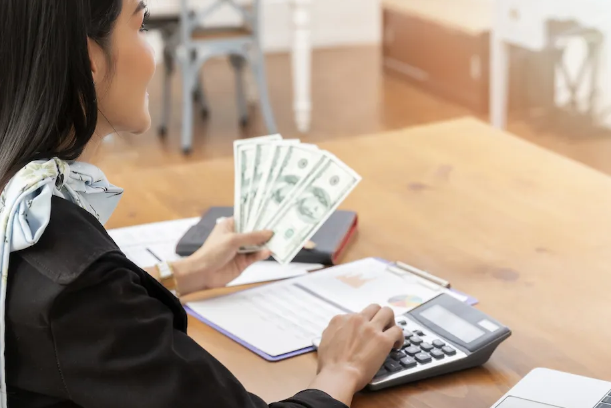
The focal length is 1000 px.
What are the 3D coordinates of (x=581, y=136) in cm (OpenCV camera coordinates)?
(122, -30, 440)

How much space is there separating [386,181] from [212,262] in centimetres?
52

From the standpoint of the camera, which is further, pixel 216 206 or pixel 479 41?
pixel 479 41

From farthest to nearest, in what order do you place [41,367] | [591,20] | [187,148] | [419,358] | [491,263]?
[187,148], [591,20], [491,263], [419,358], [41,367]

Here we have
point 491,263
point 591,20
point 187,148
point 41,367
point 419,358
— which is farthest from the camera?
point 187,148

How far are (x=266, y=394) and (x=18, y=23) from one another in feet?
1.59

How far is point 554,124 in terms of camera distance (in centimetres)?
452

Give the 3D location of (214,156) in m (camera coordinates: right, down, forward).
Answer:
(-0.39, -0.20, 4.26)

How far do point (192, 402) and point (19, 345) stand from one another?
16 centimetres

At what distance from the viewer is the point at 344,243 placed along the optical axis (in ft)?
4.93

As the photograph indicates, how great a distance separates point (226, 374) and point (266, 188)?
529 millimetres

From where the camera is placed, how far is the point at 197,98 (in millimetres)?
5063

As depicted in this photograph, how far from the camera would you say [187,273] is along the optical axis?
135cm

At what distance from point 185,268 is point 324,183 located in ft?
0.74

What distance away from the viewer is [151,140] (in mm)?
4622

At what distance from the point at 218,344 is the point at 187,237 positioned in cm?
31

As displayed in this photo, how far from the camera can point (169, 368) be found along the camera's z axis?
2.80 feet

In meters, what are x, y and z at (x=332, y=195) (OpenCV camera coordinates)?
(0.04, -0.01, 1.37)

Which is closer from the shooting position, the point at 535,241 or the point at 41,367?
the point at 41,367

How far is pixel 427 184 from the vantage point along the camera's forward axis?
5.77ft

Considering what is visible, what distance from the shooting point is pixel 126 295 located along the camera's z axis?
85 centimetres

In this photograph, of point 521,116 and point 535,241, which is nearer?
point 535,241

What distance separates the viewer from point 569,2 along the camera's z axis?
12.2 feet
